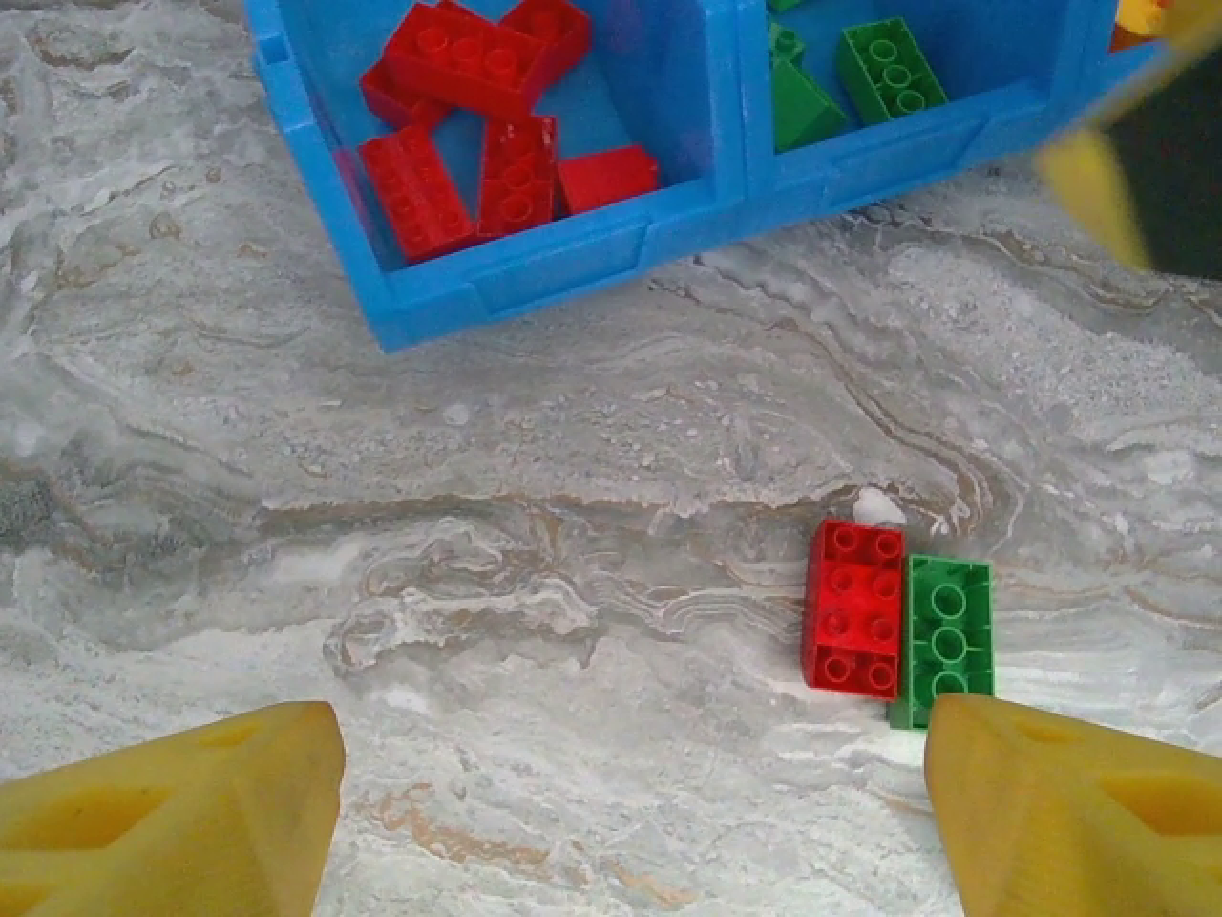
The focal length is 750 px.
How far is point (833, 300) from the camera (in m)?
0.341
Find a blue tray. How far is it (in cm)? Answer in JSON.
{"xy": [673, 81], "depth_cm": 28.4}
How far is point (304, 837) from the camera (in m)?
0.084
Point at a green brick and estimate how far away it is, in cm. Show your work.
Location: (948, 593)
Opposite edges: (904, 640), (991, 651)
Size in the image = √((991 − 904)² + (651 − 640)²) = 88 px
Physical size ≈ 3.2 cm
Depth = focal length × physical size ÷ size in the image = 750 × 3.2 ÷ 88 = 27.3 cm
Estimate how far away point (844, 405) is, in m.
0.325
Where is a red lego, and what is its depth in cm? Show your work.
Location: (413, 186)
Opposite edges: (384, 208), (449, 179)
Size in the image = √((449 − 384)² + (208 − 179)²) = 71 px
Physical size ≈ 3.0 cm
Depth = focal length × physical size ÷ size in the image = 750 × 3.0 ÷ 71 = 31.7 cm
